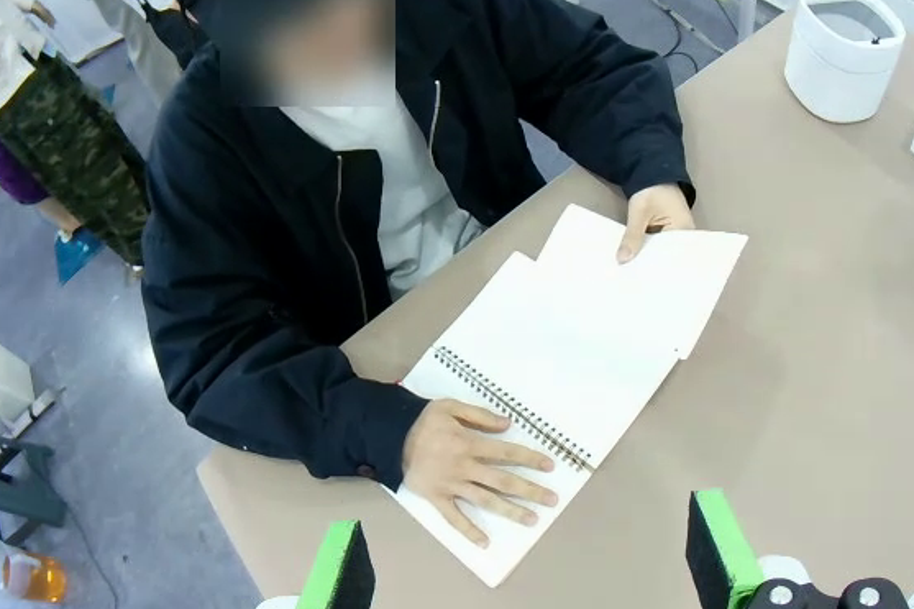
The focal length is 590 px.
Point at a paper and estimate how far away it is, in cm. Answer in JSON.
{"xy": [658, 273], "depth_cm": 53.6}
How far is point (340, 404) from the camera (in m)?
0.550
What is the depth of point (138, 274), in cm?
194.7
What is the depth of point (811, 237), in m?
0.579
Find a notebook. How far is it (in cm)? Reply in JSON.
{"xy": [524, 391], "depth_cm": 57.7}
